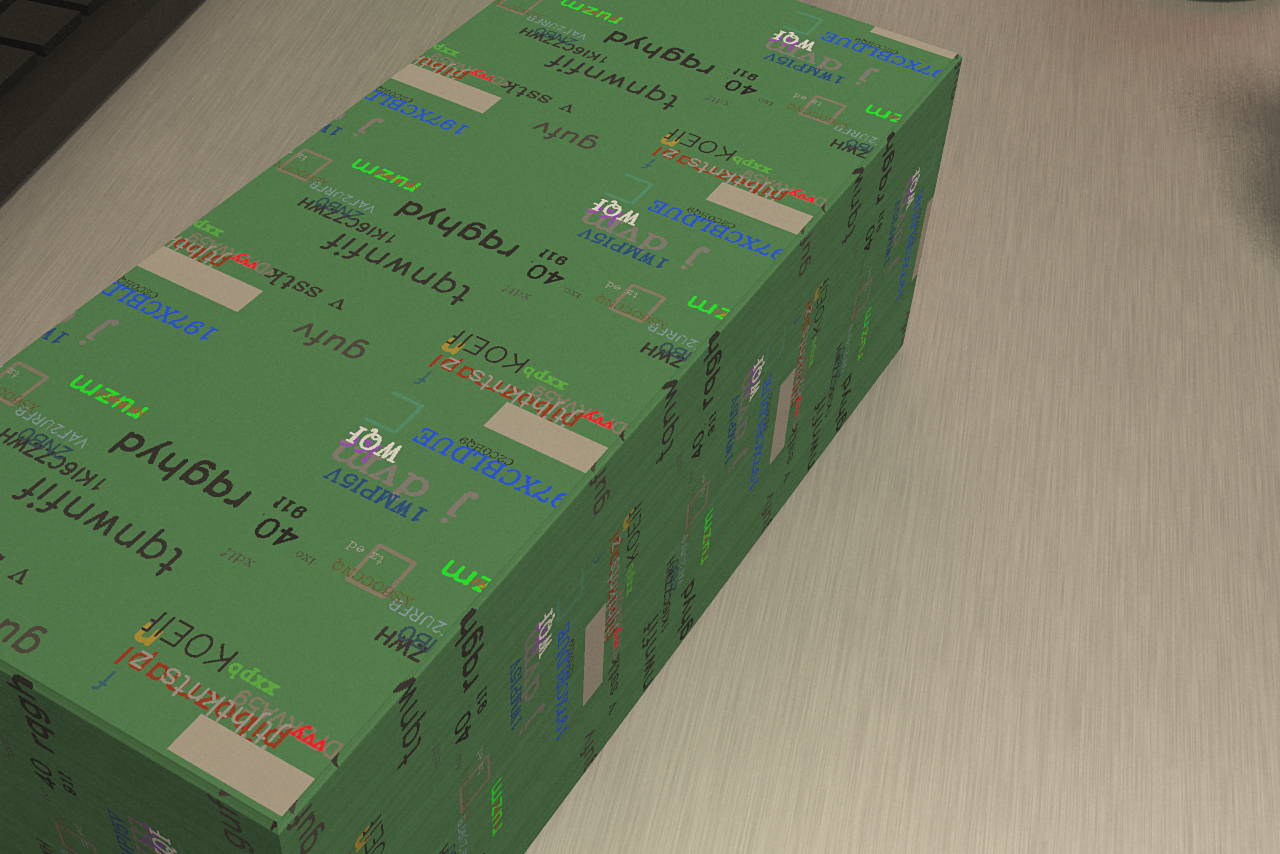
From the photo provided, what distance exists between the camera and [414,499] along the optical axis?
20.8 centimetres

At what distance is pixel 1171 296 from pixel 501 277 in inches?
6.94

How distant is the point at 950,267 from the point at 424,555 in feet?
0.622

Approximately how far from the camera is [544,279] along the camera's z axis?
0.240m

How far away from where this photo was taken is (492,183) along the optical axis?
0.842 ft

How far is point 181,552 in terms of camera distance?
20.0 cm

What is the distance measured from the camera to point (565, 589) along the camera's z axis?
22.1cm

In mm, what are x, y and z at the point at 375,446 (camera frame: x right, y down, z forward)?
(-34, 3, 214)

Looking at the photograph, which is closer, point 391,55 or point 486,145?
point 486,145

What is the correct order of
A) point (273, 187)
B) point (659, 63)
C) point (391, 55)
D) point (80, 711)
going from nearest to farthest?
point (80, 711) < point (273, 187) < point (659, 63) < point (391, 55)

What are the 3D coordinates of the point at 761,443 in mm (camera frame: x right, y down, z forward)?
(20, 3, 275)

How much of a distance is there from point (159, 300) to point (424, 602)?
0.223 ft

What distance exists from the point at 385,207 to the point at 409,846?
97 mm

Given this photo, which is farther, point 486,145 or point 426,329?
point 486,145

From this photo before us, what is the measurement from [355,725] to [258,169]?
0.217 meters

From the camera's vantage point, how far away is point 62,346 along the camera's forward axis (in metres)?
0.225

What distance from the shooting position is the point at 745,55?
287 millimetres

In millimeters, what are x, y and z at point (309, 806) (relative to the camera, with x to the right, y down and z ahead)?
(-35, 41, 177)

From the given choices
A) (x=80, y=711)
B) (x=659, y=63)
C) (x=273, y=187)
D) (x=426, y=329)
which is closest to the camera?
(x=80, y=711)

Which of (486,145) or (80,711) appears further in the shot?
(486,145)

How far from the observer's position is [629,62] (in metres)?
0.284

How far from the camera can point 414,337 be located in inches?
9.06

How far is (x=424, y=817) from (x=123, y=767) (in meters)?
0.040
